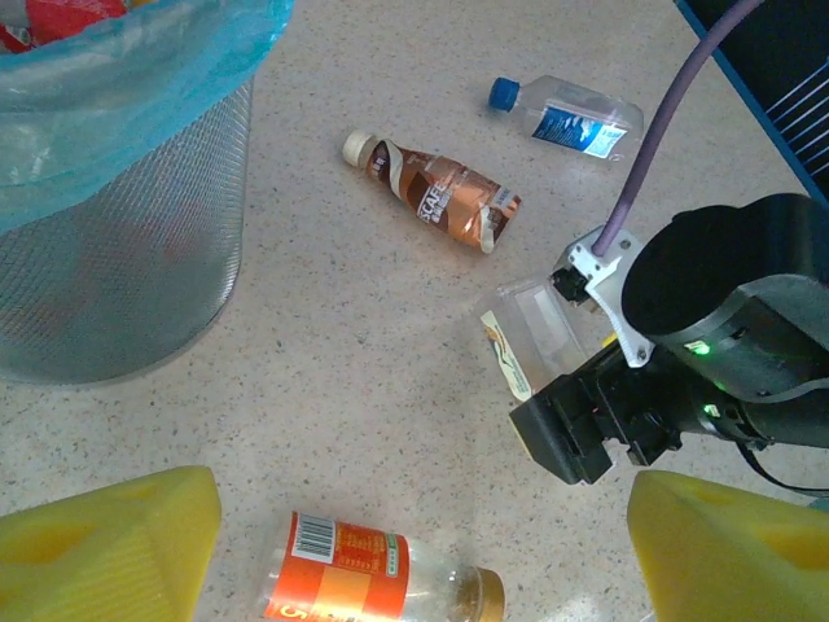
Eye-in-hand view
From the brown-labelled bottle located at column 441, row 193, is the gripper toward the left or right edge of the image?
left

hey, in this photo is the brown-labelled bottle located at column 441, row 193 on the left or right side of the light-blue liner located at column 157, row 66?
right

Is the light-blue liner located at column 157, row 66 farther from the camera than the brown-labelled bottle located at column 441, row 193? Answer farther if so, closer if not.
closer

